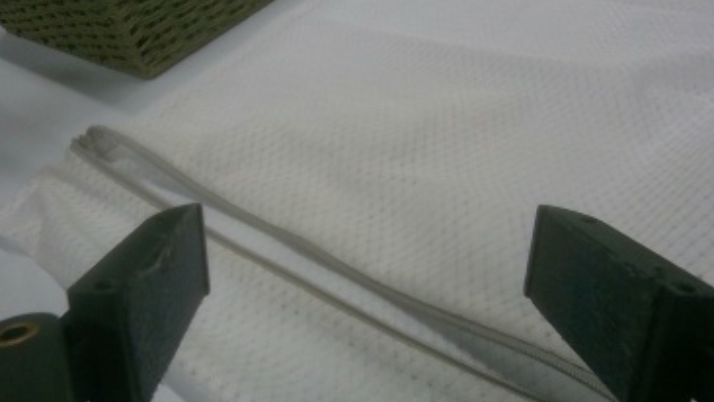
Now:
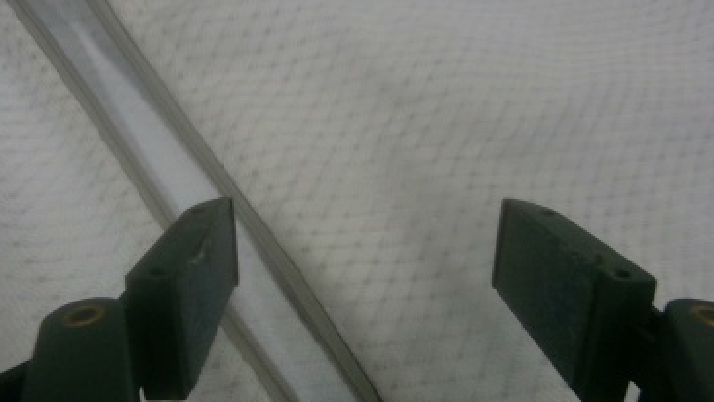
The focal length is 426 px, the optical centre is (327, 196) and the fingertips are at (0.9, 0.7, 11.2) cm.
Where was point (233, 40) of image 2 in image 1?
[236, 154]
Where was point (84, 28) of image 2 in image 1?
[148, 180]
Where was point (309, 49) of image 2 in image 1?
[276, 146]
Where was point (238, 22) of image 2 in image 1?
[236, 145]
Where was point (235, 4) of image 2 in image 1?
[231, 138]
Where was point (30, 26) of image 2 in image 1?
[124, 185]
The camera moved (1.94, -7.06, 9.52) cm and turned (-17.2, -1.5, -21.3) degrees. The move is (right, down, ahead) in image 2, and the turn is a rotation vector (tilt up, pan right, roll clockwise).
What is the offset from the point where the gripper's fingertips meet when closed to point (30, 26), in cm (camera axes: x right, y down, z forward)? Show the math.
In image 1: (124, 185)
Lens distortion: small
Without the rotation = (124, 185) rotated by (17.2, 1.5, 21.3) degrees = (165, -23)
Disparity in x = 165 - 30 = 135 px
Pixels from centre = 165 - 327 = -162 px
Depth = (focal length · move right - pixels from centre · move ahead) / disparity = (426 · 1.94 - (-162) · 9.52) / 135 = (826.44 - (-1542.24)) / 135 = 2368.68 / 135 = 17.5 cm
Right of the camera = (x - centre x) · depth / focal length = (30 - 327) · 17.5 / 426 = -12.2 cm
Down from the camera = (y - centre y) · depth / focal length = (26 - 196) · 17.5 / 426 = -7.0 cm
From the fingertips = (right, down, depth) - fingertips = (-12.2, -7.0, 17.5) - (0.9, 0.7, 11.2) = (-13.1, -7.7, 6.3) cm
If I closed now, would that point be between the fingertips? no
